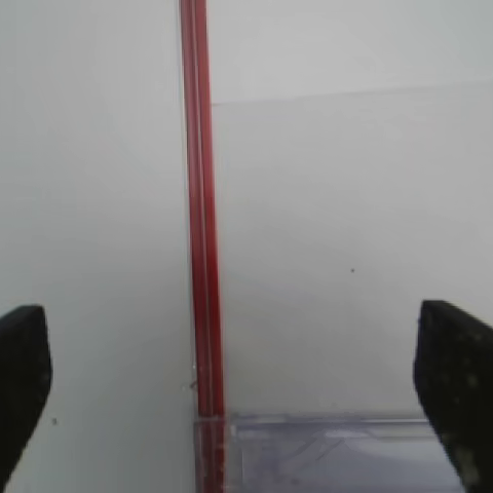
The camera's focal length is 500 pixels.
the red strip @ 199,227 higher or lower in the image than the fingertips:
Higher
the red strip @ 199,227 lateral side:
Left
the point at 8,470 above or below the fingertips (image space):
Below
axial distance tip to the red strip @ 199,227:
86 mm
